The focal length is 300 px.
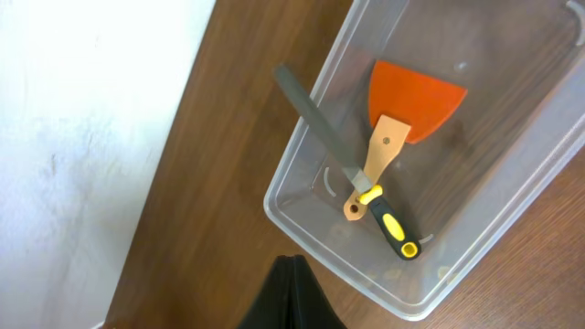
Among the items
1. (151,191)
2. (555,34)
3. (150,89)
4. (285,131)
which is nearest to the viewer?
(555,34)

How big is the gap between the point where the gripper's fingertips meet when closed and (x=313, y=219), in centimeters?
26.3

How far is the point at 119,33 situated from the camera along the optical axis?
0.36m

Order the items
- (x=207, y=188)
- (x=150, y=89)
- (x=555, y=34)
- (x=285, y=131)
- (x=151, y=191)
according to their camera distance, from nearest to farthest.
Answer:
1. (x=555, y=34)
2. (x=285, y=131)
3. (x=150, y=89)
4. (x=207, y=188)
5. (x=151, y=191)

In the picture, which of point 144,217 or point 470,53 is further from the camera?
point 144,217

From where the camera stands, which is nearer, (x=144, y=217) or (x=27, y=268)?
(x=27, y=268)

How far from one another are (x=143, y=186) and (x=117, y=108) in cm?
18.8

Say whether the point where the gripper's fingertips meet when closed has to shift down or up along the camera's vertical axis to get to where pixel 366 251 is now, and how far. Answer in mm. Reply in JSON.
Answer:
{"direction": "down", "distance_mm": 74}

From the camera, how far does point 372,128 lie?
34.4 centimetres

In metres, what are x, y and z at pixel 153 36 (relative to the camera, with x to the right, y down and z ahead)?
(-0.190, -0.175, 0.398)

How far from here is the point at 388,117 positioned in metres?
0.32

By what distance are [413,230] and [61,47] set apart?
44.9 centimetres

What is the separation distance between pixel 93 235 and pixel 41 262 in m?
0.08

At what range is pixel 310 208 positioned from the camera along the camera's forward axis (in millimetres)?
375

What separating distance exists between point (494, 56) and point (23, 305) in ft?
2.58

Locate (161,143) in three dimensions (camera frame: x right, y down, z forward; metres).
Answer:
(-0.235, -0.040, 0.526)

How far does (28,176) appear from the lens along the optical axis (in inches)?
15.14

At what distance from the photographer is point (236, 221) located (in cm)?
48.0

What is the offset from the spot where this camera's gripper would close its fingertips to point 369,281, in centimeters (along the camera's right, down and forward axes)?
(8.1, 8.8, 21.6)

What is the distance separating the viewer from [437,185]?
0.33 meters

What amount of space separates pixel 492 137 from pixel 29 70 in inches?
19.28

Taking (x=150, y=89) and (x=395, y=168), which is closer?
(x=395, y=168)

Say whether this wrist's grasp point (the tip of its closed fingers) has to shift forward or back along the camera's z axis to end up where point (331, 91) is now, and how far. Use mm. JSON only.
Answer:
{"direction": "forward", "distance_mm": 196}

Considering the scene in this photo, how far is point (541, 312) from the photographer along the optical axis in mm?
298

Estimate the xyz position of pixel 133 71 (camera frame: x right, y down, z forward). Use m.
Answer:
(-0.221, -0.130, 0.408)

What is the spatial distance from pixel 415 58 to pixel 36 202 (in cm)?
53.1

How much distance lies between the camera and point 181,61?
17.96 inches
